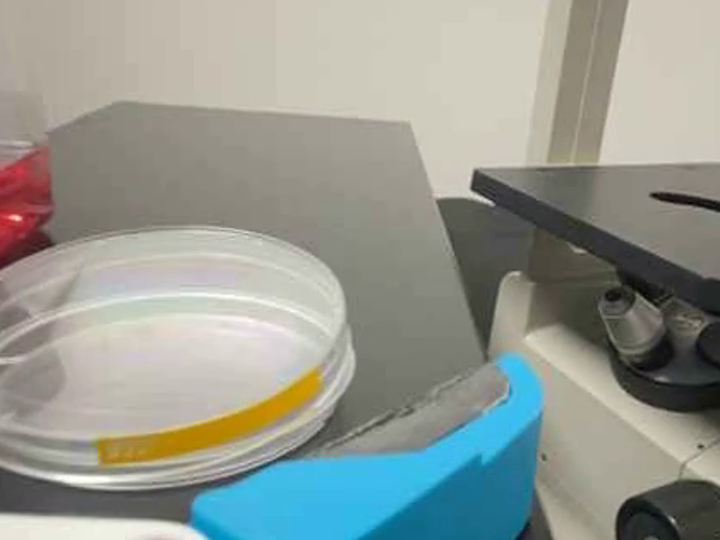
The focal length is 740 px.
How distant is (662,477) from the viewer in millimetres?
312

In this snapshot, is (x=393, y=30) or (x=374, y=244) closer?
(x=374, y=244)

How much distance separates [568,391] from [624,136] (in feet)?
2.450

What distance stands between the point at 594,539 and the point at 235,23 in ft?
2.769

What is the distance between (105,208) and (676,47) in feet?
2.829

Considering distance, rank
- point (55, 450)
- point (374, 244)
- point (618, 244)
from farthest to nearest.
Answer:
point (374, 244), point (618, 244), point (55, 450)

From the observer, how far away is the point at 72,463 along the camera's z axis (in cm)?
15.9

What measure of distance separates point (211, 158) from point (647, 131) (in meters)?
0.742

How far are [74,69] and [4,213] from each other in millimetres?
842

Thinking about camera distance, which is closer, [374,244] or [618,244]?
[618,244]

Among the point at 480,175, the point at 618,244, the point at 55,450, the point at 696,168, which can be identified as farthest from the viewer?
the point at 696,168

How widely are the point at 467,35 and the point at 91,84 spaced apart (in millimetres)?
512

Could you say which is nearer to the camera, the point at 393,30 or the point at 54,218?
the point at 54,218

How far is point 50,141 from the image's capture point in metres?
0.487

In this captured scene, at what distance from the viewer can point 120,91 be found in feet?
3.477

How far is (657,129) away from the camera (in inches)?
39.91

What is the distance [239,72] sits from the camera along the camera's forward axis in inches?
40.65

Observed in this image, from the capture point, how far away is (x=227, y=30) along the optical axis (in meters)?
1.013

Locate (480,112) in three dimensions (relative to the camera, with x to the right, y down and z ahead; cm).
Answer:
(16.8, -21.9, 102.8)

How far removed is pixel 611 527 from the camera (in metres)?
0.345

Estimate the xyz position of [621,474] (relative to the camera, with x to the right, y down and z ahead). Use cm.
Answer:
(12.1, 9.5, 33.6)

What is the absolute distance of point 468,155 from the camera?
105.1 cm

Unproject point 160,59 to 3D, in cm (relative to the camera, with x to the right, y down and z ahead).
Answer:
(-26.4, -28.2, 103.7)
